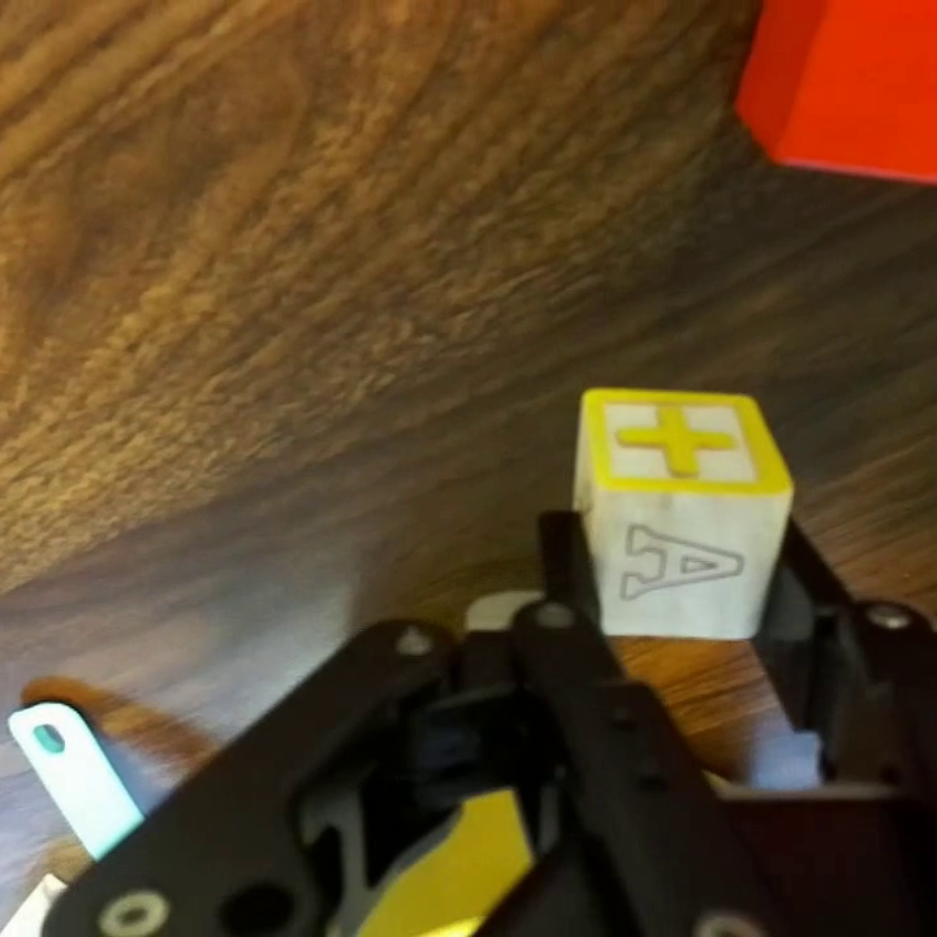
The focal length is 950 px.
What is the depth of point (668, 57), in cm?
17.0
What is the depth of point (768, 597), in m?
0.152
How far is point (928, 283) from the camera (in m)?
0.201
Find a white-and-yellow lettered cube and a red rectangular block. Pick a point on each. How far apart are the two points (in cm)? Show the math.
White-and-yellow lettered cube: at (681, 473), depth ≈ 14.4 cm
Red rectangular block: at (872, 76), depth ≈ 14.5 cm
Offset across the image ≈ 6.7 cm
Depth offset = 14.5 − 14.4 = 0.1 cm
Distance = √(offset across the image² + depth offset²) = √(6.7² + 0.1²) = 6.7 cm
